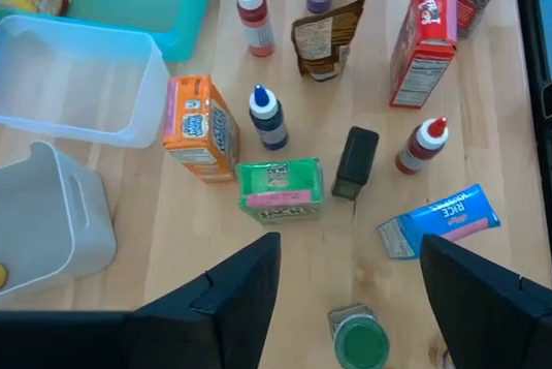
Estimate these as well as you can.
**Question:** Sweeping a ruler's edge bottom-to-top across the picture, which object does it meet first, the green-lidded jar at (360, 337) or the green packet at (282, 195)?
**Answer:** The green-lidded jar.

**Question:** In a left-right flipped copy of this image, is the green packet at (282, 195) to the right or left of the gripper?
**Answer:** Right.

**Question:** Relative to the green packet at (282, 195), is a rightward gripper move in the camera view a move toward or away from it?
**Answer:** Away from.

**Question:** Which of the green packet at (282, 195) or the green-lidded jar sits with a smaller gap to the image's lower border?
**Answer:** The green-lidded jar.

